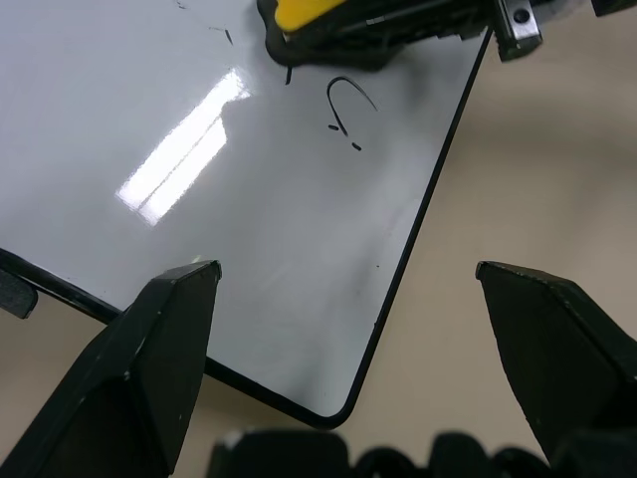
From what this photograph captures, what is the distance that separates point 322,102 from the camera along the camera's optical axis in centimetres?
17.2

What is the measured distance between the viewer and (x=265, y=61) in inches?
6.36

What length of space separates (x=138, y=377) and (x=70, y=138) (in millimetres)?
96

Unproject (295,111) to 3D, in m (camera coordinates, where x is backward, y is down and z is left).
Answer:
(-0.165, -0.054, 0.010)

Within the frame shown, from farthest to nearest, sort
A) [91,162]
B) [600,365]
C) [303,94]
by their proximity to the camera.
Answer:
1. [303,94]
2. [91,162]
3. [600,365]

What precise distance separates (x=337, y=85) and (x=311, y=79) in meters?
0.013

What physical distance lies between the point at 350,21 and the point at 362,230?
0.081 metres

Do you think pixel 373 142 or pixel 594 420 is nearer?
pixel 594 420

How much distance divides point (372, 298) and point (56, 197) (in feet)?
0.390

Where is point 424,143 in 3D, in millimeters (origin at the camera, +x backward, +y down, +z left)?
(-195, -48, -53)

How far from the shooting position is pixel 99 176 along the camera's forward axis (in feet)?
0.405

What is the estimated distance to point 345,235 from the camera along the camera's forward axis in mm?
167

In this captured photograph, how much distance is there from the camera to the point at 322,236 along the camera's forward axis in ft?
0.530

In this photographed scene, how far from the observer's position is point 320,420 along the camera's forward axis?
0.477ft

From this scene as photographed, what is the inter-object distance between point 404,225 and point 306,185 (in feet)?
0.167

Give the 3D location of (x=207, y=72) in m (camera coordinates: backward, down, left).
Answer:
(-0.149, -0.065, 0.042)

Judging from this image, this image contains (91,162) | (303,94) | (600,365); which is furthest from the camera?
(303,94)

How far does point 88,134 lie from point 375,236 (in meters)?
0.115

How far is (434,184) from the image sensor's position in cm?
19.5

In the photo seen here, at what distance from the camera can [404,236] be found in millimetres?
180

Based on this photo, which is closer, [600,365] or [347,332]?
[600,365]

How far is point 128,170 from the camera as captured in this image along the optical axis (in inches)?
5.07
